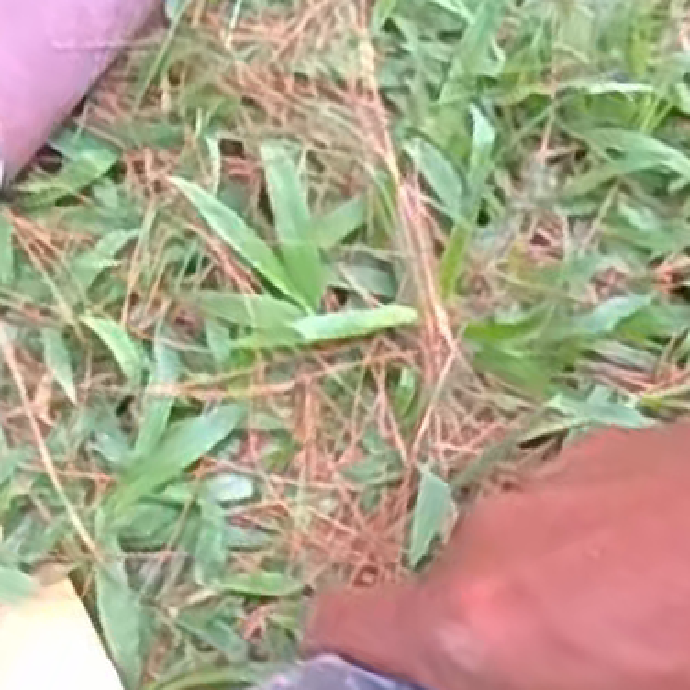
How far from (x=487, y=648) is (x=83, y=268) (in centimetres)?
23.5

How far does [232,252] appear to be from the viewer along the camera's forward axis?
48.9cm

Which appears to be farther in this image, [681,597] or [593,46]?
[593,46]

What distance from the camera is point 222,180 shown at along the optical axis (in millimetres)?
509

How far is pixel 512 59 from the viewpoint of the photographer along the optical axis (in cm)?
54.2

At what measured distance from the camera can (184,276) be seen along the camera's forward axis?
503mm

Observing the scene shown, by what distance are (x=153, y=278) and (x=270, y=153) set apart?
0.059m

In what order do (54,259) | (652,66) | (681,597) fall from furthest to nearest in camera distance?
(652,66)
(54,259)
(681,597)

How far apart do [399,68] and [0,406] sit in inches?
7.78

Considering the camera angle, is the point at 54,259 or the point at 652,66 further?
the point at 652,66

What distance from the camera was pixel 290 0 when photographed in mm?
558

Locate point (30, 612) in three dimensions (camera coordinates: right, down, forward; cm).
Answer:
(-10.1, 8.6, 44.4)

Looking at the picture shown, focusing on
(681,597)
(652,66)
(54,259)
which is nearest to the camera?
(681,597)

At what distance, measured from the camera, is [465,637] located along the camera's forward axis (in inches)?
11.90

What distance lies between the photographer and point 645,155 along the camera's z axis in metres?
0.525

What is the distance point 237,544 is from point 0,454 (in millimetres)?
84

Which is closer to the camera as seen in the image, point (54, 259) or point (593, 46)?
point (54, 259)

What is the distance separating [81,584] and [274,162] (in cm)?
16.0

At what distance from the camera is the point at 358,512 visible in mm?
469

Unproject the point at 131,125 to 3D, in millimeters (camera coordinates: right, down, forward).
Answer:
(-78, -80, 520)

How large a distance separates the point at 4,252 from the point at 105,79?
0.076 m

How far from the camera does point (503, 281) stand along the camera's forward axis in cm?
51.4

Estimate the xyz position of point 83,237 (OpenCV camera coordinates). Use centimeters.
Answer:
(-9.4, -3.9, 50.7)
